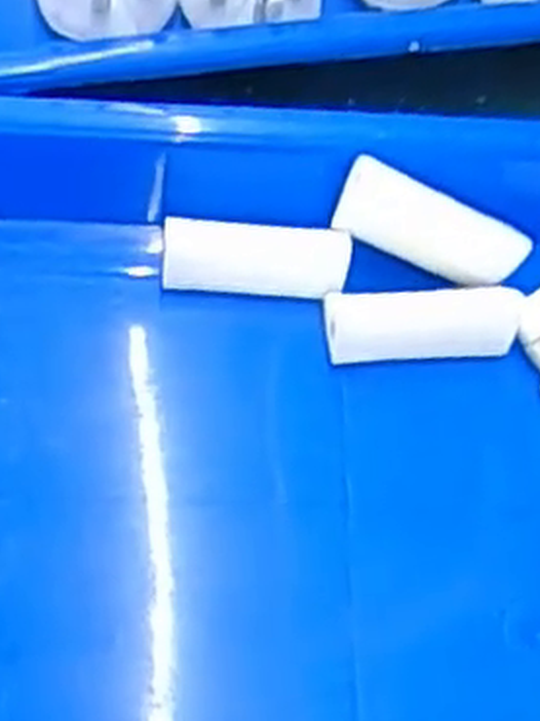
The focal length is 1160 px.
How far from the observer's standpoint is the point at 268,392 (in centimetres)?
28.8

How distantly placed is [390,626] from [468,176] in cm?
11.9

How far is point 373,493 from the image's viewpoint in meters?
0.279

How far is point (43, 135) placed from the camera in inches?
11.36

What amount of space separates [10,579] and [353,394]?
9.6 centimetres

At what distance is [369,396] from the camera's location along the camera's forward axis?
29.2 centimetres

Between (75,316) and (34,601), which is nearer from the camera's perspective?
(34,601)

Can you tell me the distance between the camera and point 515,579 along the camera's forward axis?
0.272 metres

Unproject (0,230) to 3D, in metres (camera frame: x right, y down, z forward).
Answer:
(-0.068, -0.032, 0.296)

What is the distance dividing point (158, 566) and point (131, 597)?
0.033 feet

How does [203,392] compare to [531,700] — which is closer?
[531,700]

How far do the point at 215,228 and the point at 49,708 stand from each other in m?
0.123

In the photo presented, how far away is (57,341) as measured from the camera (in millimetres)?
287

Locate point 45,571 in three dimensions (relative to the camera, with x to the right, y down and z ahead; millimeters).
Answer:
(-51, 48, 258)

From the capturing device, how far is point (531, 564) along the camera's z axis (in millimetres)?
274

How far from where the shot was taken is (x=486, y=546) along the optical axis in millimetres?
275

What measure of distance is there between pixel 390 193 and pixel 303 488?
7.4 centimetres

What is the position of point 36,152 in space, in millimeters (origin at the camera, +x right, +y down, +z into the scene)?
(-57, -50, 291)

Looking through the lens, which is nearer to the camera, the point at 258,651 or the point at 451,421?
the point at 258,651

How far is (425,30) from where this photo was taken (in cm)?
32.0

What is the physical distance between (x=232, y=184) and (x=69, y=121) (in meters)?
0.044
